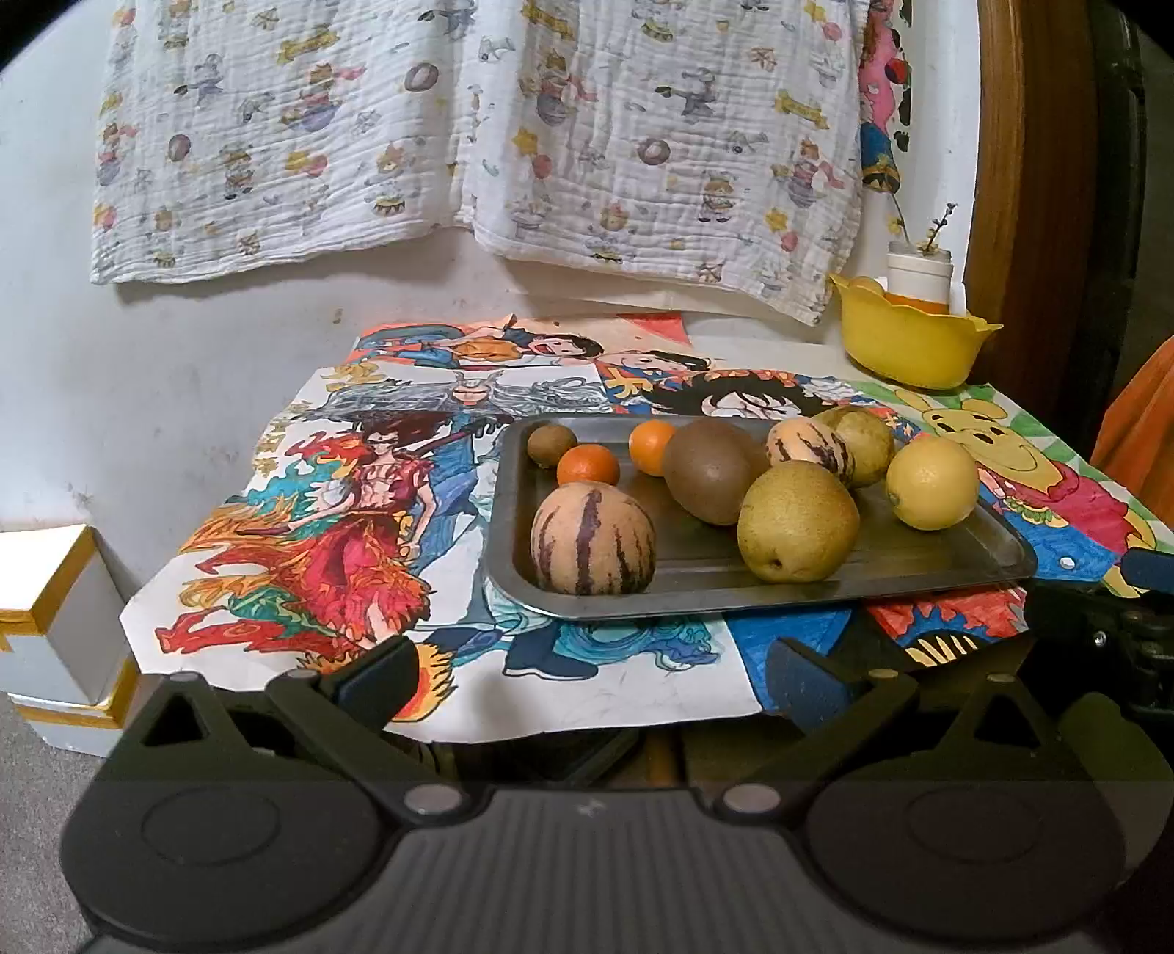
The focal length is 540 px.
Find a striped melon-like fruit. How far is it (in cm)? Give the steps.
Position in the image: (593, 541)
Endpoints: (530, 538), (654, 538)
Size in the image = 654 - 530 = 124 px
True size: about 4.9 cm
Distance from the camera = focal length * true size / size in the image = 540 * 4.9 / 124 = 21.3 cm
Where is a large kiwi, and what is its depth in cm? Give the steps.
Position in the image: (715, 461)
Endpoints: (686, 510), (735, 425)
Size in the image = sqrt((735 - 686)^2 + (510 - 425)^2) = 98 px
True size: about 5.2 cm
Distance from the camera = focal length * true size / size in the image = 540 * 5.2 / 98 = 28.7 cm
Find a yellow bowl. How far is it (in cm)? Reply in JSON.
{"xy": [910, 346], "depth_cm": 49.5}
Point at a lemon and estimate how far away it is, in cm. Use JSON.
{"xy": [931, 481], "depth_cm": 26.1}
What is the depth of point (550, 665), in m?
0.190
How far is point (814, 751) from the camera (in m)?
0.068
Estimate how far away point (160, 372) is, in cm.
53.7
